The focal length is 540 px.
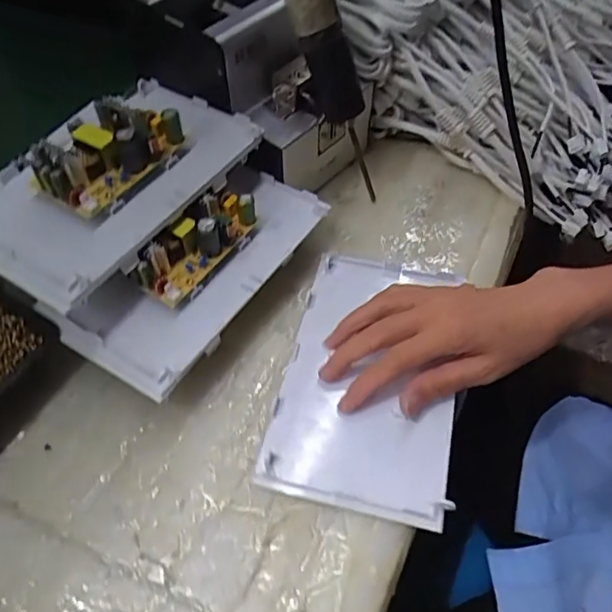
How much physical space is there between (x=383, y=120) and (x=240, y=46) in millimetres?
163

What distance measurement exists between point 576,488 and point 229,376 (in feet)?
1.025

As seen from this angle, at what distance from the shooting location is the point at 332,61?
41.6 centimetres

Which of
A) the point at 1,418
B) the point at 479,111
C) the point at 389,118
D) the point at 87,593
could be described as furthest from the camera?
the point at 389,118

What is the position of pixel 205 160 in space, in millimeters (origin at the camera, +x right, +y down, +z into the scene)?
(-77, -111, 415)

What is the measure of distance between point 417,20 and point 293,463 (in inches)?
14.14

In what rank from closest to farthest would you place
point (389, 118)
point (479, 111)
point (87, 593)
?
point (87, 593) → point (479, 111) → point (389, 118)

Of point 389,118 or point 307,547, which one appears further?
point 389,118

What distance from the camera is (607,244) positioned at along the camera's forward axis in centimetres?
51.8

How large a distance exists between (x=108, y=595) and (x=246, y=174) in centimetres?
30.6

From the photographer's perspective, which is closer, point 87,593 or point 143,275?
point 87,593

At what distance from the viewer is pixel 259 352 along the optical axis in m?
0.405

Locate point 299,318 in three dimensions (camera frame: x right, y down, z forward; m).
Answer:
(-0.005, 0.010, 0.426)

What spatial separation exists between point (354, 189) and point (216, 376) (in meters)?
0.220

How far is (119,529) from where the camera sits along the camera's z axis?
1.088ft

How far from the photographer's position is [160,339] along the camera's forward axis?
14.05 inches

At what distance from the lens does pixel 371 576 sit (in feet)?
1.033

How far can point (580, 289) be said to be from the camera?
38.2 centimetres

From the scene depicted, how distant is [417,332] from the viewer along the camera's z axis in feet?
1.192

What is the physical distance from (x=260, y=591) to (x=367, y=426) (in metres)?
0.121

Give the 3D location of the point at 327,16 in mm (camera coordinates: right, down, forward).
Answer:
(15, -204, 384)

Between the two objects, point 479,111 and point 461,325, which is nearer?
point 461,325

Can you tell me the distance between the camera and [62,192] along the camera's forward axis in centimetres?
35.2
